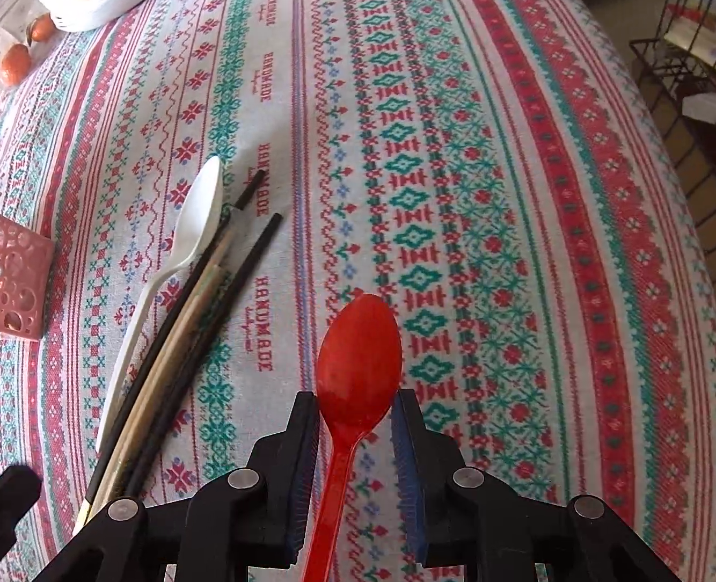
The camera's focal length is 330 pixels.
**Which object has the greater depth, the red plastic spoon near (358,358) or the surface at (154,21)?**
the surface at (154,21)

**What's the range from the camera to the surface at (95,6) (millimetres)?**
227mm

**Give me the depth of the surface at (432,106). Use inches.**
6.9in

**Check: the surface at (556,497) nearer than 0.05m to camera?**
no

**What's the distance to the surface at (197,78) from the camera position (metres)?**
0.215m

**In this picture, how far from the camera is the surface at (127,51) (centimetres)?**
24.3cm

